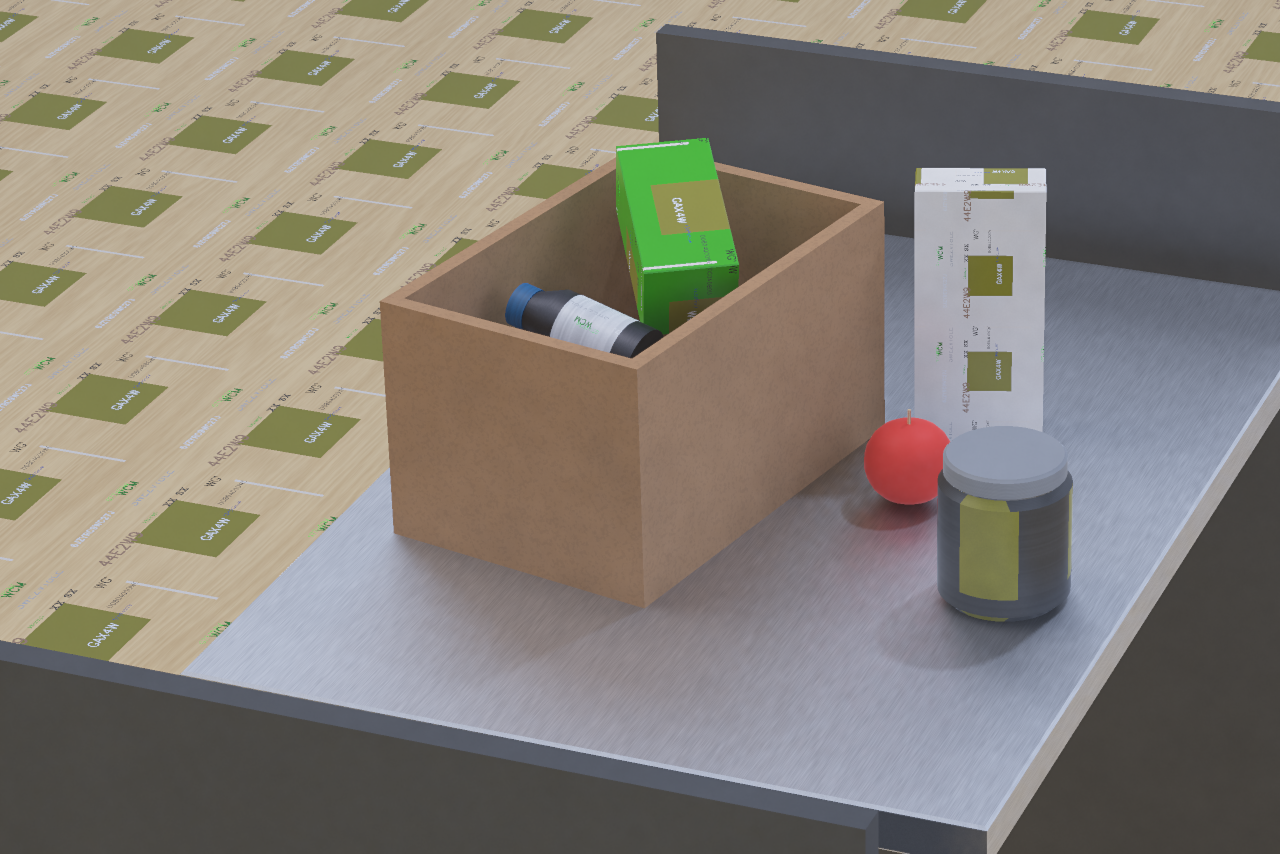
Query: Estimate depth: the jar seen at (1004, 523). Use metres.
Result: about 2.69 m
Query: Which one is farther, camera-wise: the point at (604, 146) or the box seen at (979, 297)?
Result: the point at (604, 146)
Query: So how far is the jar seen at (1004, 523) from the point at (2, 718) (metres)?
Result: about 0.64 m
